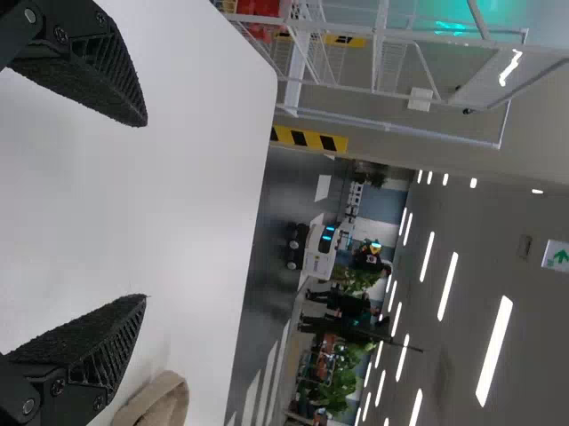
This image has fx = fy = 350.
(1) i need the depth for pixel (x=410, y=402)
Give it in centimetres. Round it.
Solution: About 638 cm
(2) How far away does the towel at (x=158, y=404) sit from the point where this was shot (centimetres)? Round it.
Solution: About 38 cm
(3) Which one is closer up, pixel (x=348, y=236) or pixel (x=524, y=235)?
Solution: Pixel (x=524, y=235)
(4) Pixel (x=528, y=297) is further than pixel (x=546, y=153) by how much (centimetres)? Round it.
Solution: About 153 cm
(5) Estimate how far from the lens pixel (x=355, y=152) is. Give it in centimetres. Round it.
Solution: About 213 cm
